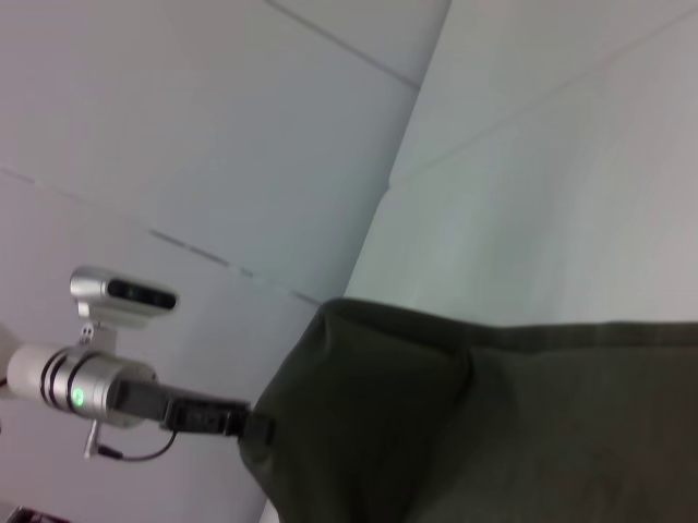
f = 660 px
Checking: how far is the surface at (364, 226) from my camera right now in centimetres?
=> Looks like 108.7 cm.
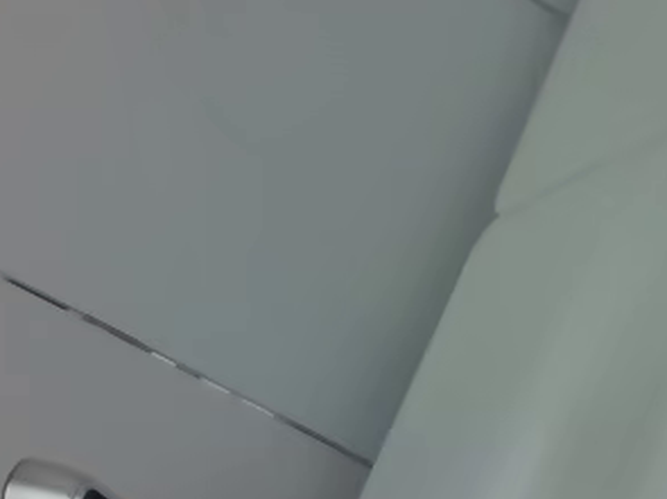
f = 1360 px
Checking: how far is the surface at (349, 283) from my camera right now in centimetres?
=> Looks like 107.9 cm.
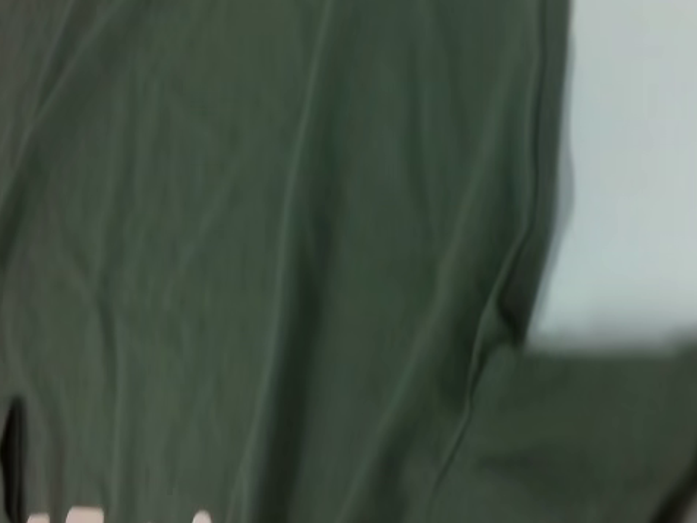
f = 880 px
Checking: how far is the surface at (324, 251) from my camera right now in centimetres?
=> Looks like 36.4 cm.
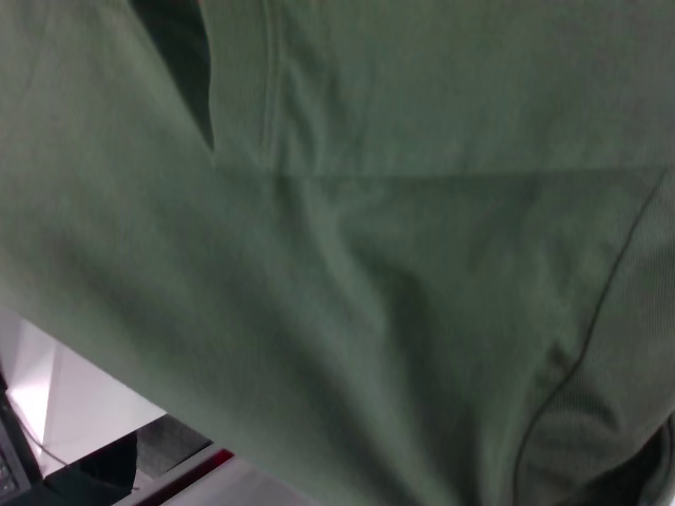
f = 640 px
Checking: how far is the surface at (505, 21) from my camera right now in centimetres?
=> Looks like 20.5 cm.
